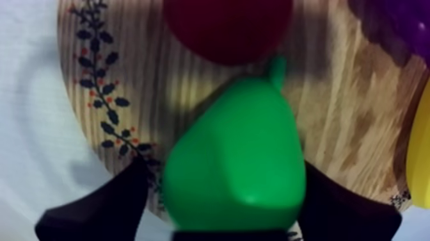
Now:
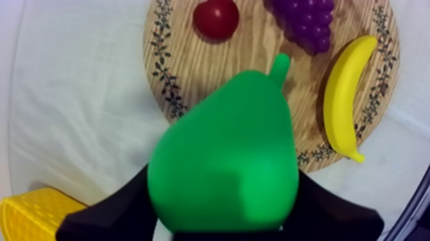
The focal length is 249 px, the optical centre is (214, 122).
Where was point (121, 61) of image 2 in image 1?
[42, 118]
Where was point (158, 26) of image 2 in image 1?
[86, 42]
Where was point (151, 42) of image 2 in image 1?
[80, 82]
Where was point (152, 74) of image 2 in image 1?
[102, 146]
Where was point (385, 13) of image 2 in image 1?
out of view
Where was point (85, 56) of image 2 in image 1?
out of view
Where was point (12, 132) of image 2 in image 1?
out of view
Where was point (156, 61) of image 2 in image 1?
[102, 120]
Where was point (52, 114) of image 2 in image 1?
out of view
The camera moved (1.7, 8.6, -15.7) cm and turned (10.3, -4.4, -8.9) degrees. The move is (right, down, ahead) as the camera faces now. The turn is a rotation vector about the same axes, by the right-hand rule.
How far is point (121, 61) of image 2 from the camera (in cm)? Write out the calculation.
Match in image 1: (42, 118)
Lens distortion: too large to triangulate
Estimated depth ≈ 30.4 cm
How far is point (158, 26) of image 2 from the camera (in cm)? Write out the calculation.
Match in image 1: (86, 42)
Lens distortion: too large to triangulate
Estimated depth ≈ 27.6 cm
